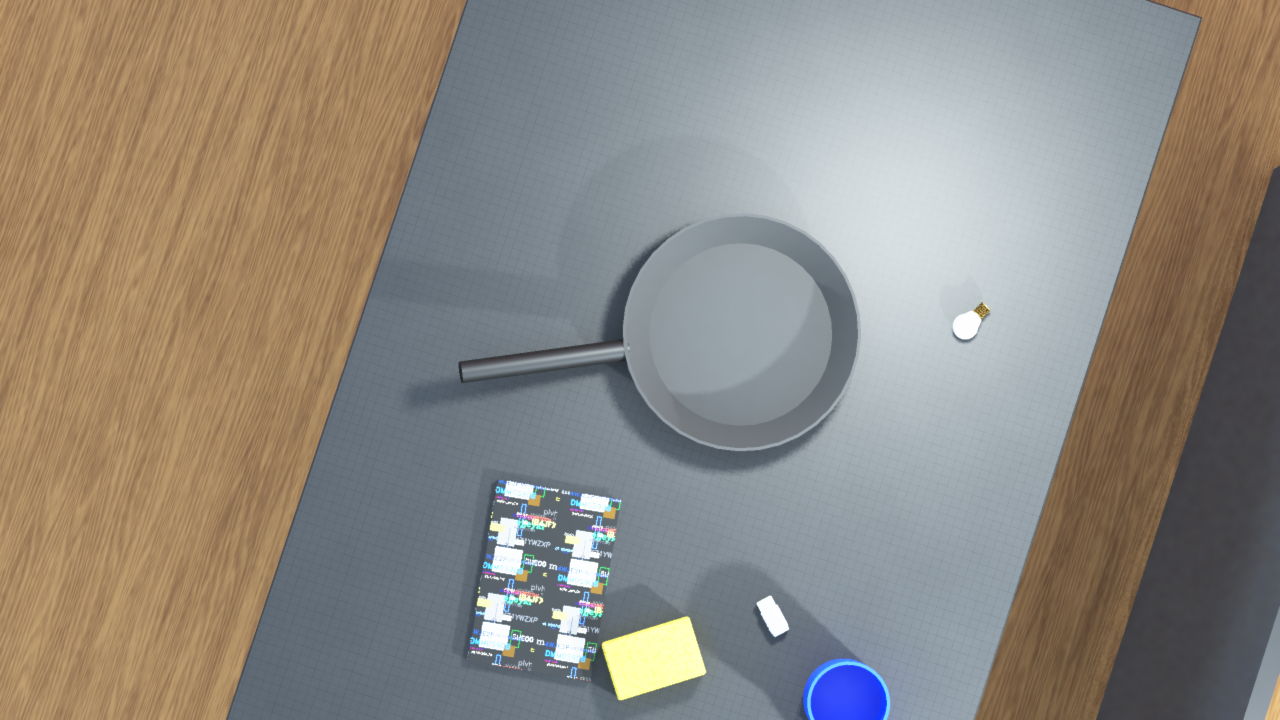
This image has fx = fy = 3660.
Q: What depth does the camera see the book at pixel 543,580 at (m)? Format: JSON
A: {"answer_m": 3.70}
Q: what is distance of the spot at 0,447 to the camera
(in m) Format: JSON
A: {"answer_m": 4.61}
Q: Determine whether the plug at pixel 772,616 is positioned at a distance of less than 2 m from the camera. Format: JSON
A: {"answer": false}
